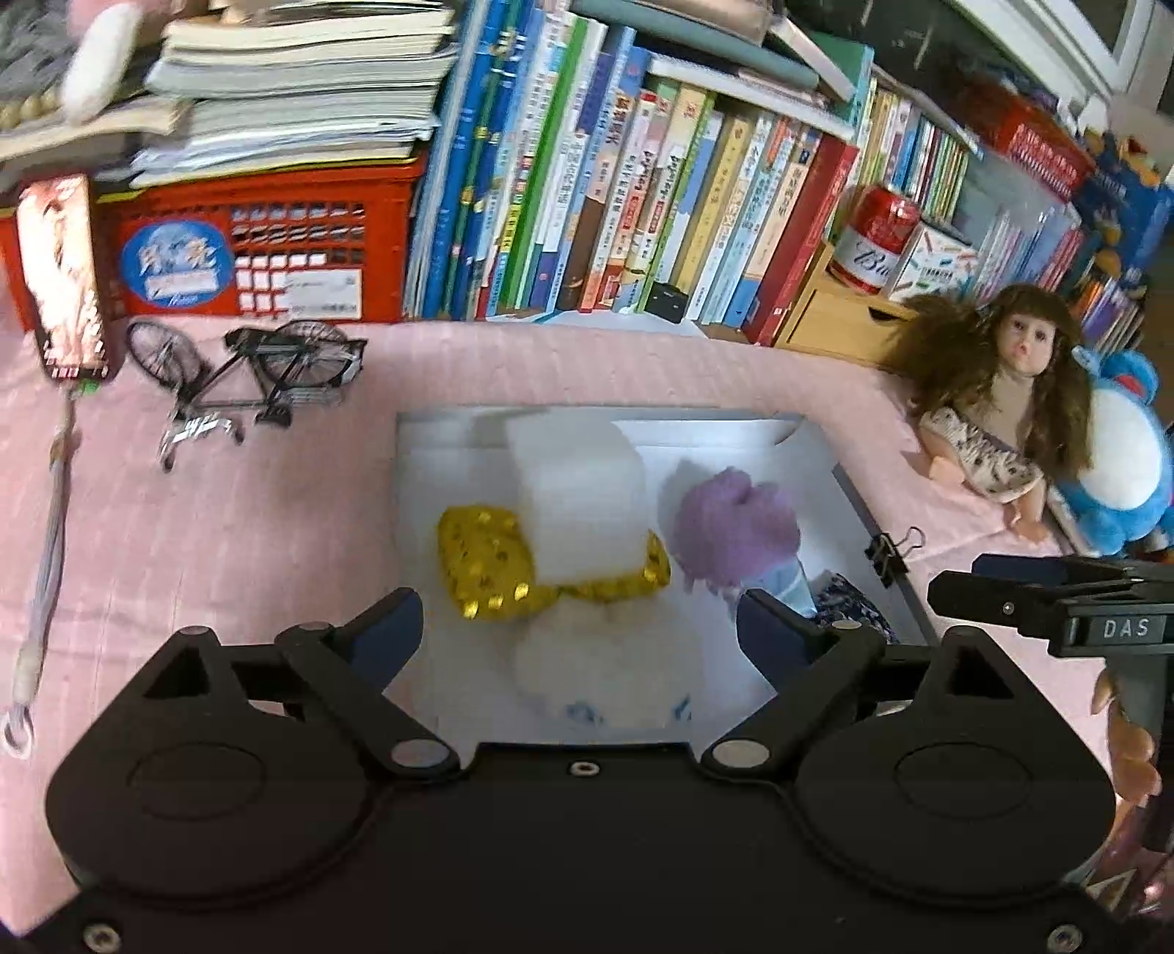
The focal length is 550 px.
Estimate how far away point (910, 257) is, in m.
0.482
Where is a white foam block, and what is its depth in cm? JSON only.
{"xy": [580, 484], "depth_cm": 20.6}
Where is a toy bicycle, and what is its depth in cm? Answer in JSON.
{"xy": [249, 367], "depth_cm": 31.8}
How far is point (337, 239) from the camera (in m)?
0.337
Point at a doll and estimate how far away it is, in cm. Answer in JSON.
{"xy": [1020, 389], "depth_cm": 43.3}
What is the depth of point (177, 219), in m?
0.282
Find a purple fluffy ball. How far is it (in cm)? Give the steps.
Pixel: (734, 528)
Edge pixels: (705, 480), (758, 577)
Apparent span = √((758 - 705)² + (577 - 480)²) = 111 px
True span ≈ 6.4 cm
Depth = focal length × true span / apparent span = 550 × 6.4 / 111 = 31.7 cm
